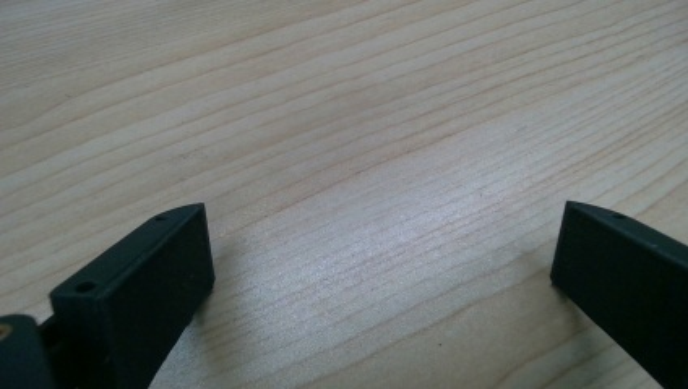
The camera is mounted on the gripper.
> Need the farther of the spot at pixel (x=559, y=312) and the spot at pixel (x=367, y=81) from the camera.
The spot at pixel (x=367, y=81).
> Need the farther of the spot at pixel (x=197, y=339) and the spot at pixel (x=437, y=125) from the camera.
The spot at pixel (x=437, y=125).
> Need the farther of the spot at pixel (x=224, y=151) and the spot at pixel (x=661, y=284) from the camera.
The spot at pixel (x=224, y=151).
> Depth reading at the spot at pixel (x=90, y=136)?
About 15.5 cm.
